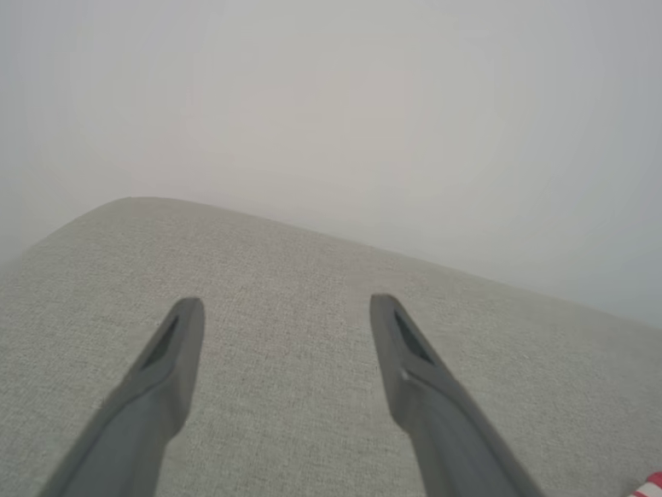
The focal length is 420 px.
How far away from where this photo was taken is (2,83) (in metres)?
0.59

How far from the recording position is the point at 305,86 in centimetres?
57.2

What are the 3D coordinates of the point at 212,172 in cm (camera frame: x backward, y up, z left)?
(-63.6, 12.0, 18.5)

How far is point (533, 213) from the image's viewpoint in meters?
0.65

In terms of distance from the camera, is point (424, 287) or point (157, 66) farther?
point (157, 66)

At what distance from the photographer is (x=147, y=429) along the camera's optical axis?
0.07 metres

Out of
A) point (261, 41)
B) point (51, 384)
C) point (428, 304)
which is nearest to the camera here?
point (51, 384)

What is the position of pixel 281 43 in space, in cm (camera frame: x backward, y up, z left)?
(-54.5, 27.6, 6.7)

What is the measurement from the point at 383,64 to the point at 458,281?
302 millimetres

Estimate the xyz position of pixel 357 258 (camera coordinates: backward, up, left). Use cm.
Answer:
(-45.5, -1.0, -2.8)

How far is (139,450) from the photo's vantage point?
6.3 cm

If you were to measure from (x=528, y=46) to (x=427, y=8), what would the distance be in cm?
13.6

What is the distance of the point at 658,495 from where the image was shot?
0.836 feet

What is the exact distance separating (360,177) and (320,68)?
0.538ft

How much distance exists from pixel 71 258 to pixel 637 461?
46.0 centimetres

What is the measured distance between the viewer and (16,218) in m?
0.70

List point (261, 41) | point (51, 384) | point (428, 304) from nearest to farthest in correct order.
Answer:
point (51, 384)
point (428, 304)
point (261, 41)

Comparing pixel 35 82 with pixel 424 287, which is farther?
pixel 35 82

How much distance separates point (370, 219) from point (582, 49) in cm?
34.8

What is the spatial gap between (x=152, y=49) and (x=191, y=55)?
5.8cm

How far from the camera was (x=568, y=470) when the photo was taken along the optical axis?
10.65 inches

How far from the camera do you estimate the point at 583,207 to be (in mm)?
638
